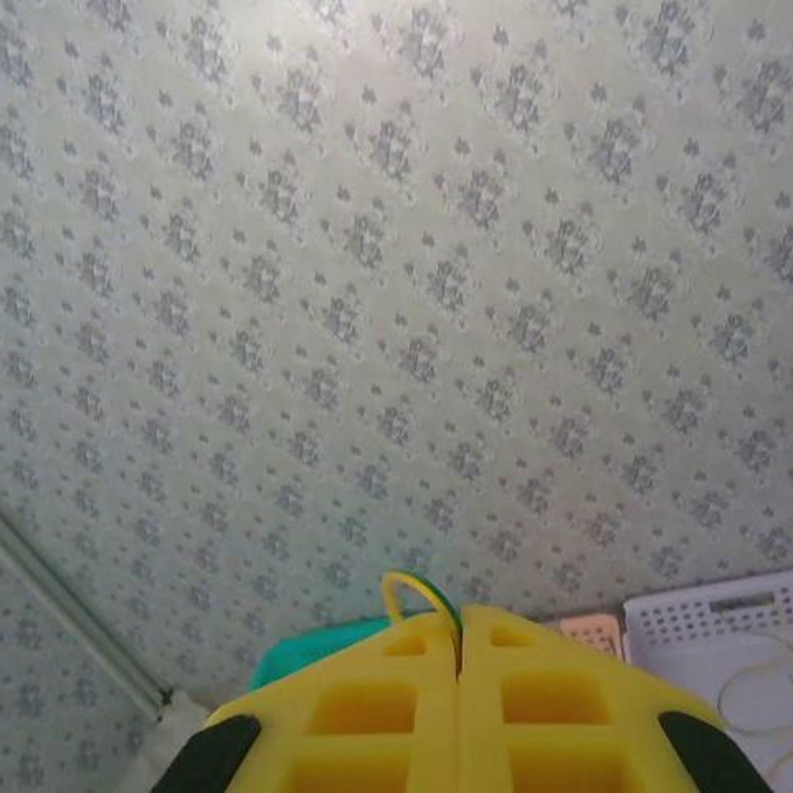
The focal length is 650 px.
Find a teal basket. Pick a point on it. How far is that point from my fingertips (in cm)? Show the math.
Where the fingertips would meet: at (457, 641), depth ≈ 9.3 cm
Teal basket: at (309, 648), depth ≈ 84.3 cm
Ahead = object depth - fingertip depth = 84.3 - 9.3 = 75.0 cm
Right of the fingertips ≈ -18.5 cm
Down from the fingertips ≈ 29.4 cm
Total distance = sqrt(ahead^2 + right^2 + down^2) = sqrt(75.0^2 + (-18.5)^2 + 29.4^2) = 82.7 cm
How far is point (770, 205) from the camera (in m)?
0.522
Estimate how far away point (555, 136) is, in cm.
52.3
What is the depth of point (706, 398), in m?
0.622
